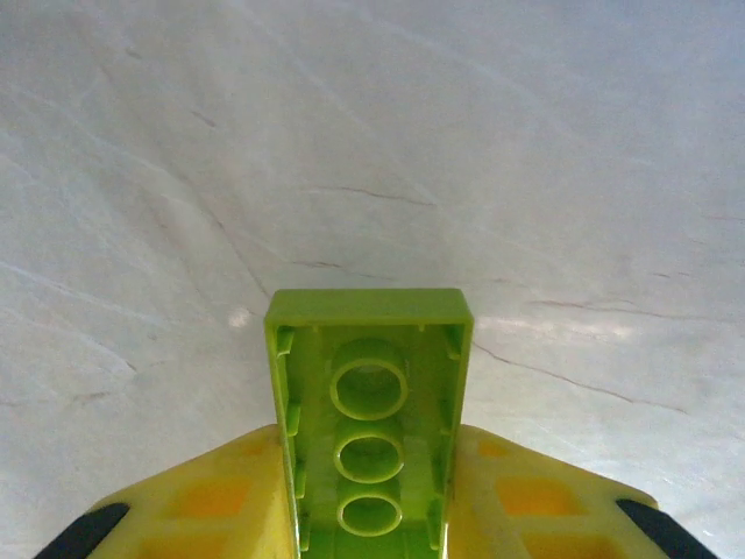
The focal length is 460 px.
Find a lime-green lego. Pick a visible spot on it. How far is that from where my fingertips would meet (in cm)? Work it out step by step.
Where the fingertips would meet: at (369, 454), depth ≈ 9.3 cm
Lime-green lego: at (368, 363), depth ≈ 7.4 cm
Ahead = object depth − fingertip depth = 7.4 − 9.3 = -1.9 cm
Right of the fingertips ≈ 0.0 cm
Down from the fingertips ≈ -2.2 cm
Straight-line distance = √(ahead² + right² + down²) = √((-1.9)² + 0.0² + (-2.2)²) = 2.9 cm
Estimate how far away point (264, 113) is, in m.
0.09
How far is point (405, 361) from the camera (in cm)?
7.9
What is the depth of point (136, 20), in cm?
7.8
